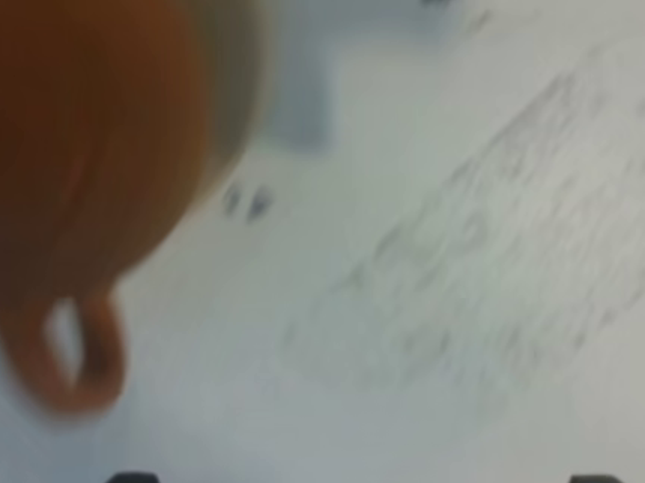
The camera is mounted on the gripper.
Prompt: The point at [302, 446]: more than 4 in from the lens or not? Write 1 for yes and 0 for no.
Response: 1

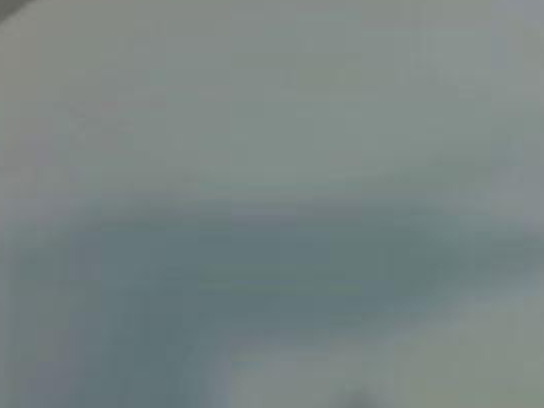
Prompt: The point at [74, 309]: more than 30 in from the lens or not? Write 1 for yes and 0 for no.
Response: 0

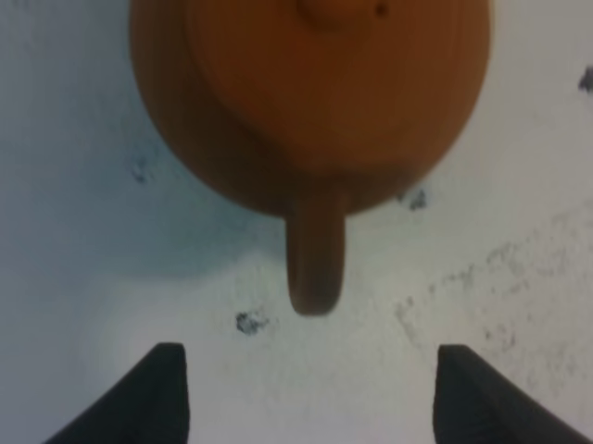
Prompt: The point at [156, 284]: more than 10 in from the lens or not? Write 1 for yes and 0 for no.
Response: 0

